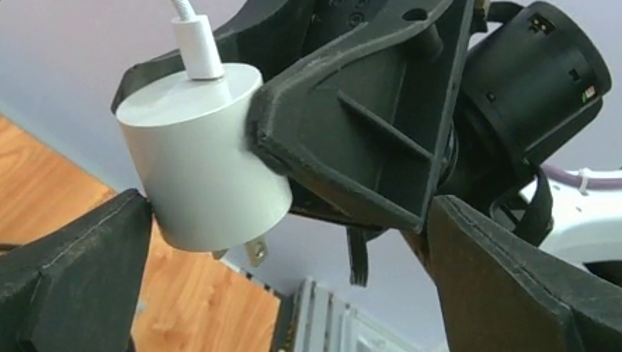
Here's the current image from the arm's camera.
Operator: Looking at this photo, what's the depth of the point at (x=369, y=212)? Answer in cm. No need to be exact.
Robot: 17
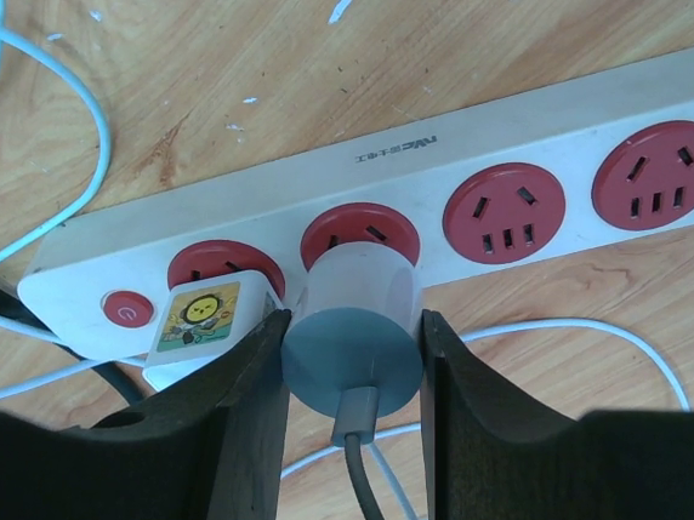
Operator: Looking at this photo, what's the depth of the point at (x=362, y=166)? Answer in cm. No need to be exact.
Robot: 15
